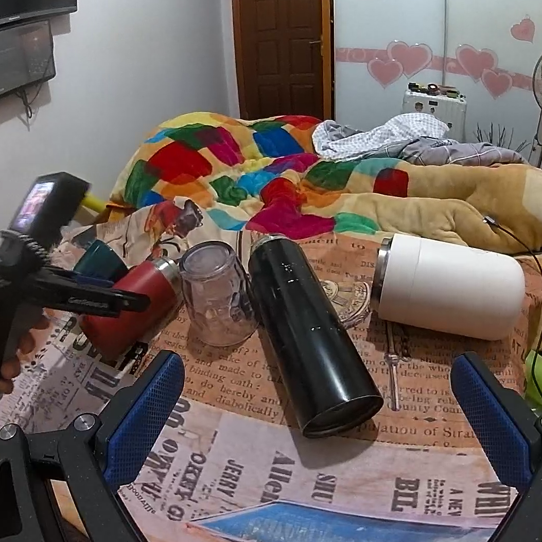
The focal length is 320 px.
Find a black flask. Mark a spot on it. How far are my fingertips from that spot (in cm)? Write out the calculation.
Where the fingertips would meet: pixel (316, 354), depth ≈ 12.9 cm
Black flask: pixel (314, 338), depth ≈ 23.0 cm
Ahead = object depth − fingertip depth = 23.0 − 12.9 = 10.1 cm
Right of the fingertips ≈ -0.1 cm
Down from the fingertips ≈ 1.7 cm
Straight-line distance = √(ahead² + right² + down²) = √(10.1² + (-0.1)² + 1.7²) = 10.2 cm
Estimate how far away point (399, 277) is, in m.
0.261
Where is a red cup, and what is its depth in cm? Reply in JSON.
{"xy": [117, 332], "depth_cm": 26.9}
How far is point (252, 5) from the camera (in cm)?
201.0
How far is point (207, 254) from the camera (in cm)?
27.9
